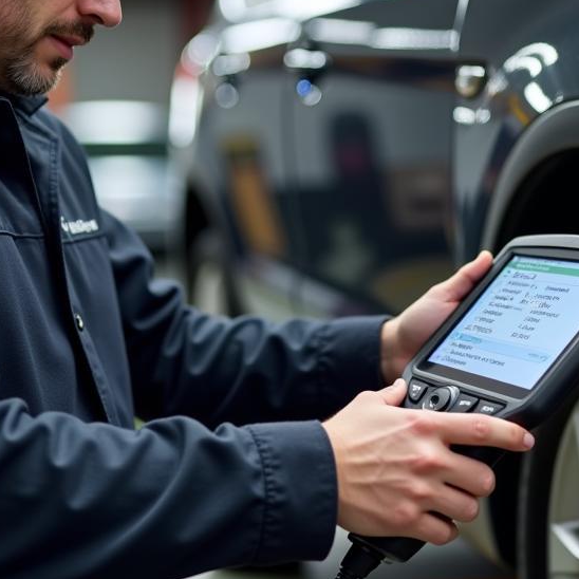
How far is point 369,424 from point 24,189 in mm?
469

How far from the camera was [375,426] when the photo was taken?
1170mm

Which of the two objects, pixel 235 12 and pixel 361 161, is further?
pixel 235 12

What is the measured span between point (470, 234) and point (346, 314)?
24.9 inches

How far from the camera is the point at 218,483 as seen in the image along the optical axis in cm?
115

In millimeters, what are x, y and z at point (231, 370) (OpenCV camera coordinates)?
(-69, 96, 1721)

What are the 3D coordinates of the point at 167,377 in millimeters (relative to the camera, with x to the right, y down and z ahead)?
(-148, 107, 1755)

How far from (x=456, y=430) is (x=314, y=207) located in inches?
60.7

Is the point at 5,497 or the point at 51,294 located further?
the point at 51,294

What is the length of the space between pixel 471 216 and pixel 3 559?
0.92 m

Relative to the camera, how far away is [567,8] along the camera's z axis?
161cm

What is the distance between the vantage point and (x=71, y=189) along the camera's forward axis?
1.61 m

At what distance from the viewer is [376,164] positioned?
227cm

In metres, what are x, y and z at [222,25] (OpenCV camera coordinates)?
(-0.17, -0.66, 3.57)

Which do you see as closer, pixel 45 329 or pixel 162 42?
pixel 45 329

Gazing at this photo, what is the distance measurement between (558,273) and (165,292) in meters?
0.62

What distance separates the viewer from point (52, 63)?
4.54ft

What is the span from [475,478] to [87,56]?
22095 millimetres

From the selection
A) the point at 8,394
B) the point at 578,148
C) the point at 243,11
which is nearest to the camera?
the point at 8,394

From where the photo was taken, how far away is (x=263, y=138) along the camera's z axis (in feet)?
9.81

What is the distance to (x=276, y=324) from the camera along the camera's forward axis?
5.77 ft

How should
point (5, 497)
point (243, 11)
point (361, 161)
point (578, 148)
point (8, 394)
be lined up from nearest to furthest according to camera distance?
point (5, 497), point (8, 394), point (578, 148), point (361, 161), point (243, 11)

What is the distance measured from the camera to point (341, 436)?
1.18m
